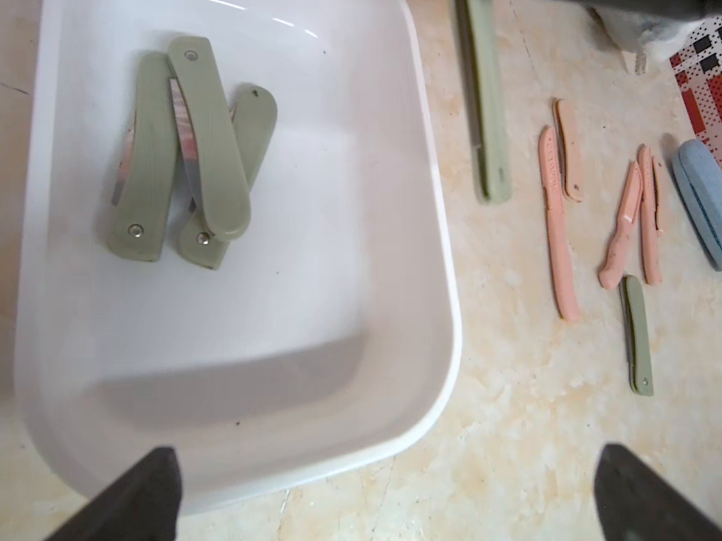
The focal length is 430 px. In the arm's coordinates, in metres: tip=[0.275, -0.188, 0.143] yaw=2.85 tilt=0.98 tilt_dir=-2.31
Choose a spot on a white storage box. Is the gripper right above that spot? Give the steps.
White storage box: pixel (297, 473)
Spot straight below the gripper: (231, 437)
Error right in the picture: about 0.010 m
Error up in the picture: about -0.009 m
Picture right, in the arm's axes = (cos(yaw), sin(yaw)) = (cos(2.85), sin(2.85)) = (-0.958, 0.287)
Picture up, in the arm's axes = (-sin(yaw), cos(yaw)) = (-0.287, -0.958)
Move = error right * picture right + error up * picture up = 0.010 * (-0.958, 0.287) + (-0.009) * (-0.287, -0.958) = (-0.007, 0.011) m
Goal = tip + move = (0.275, -0.188) + (-0.007, 0.011) = (0.268, -0.177) m
Distance to move = sqrt((-0.007)^2 + 0.011^2) = 0.013 m
Lined up (within 0.02 m)? 0.013 < 0.02, so yes
